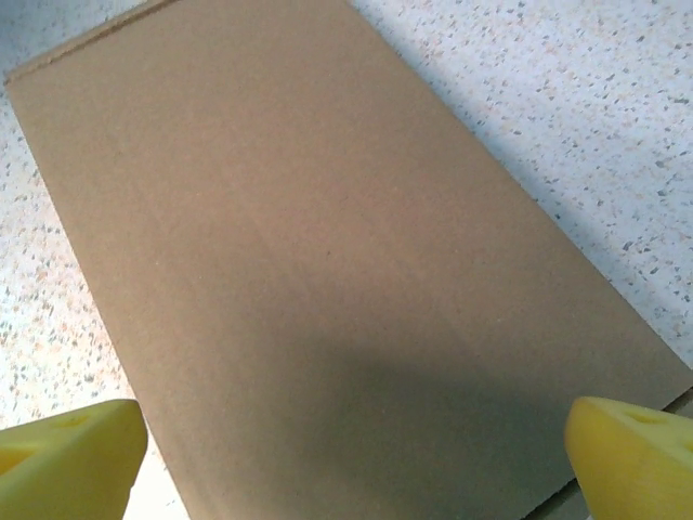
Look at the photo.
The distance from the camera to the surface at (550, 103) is 23.6cm.
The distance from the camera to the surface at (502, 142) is 23.0cm.
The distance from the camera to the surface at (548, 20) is 25.6cm.
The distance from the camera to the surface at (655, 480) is 6.7cm.
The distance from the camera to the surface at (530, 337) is 16.7cm.
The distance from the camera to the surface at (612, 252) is 20.5cm.
